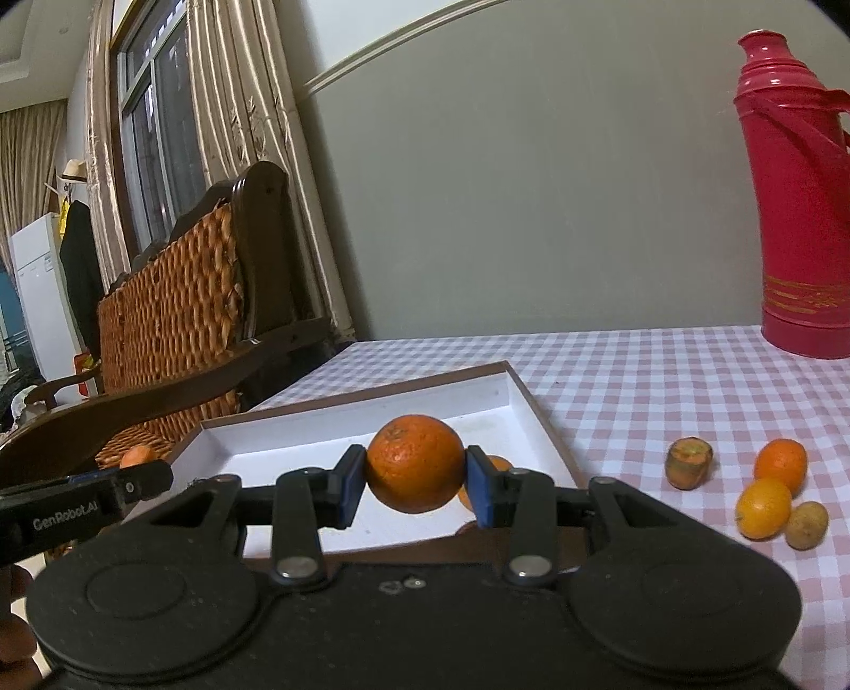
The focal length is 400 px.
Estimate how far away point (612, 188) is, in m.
0.456
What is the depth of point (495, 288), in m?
0.612
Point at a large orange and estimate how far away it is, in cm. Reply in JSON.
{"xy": [416, 463], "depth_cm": 12.6}
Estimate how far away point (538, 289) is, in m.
0.573
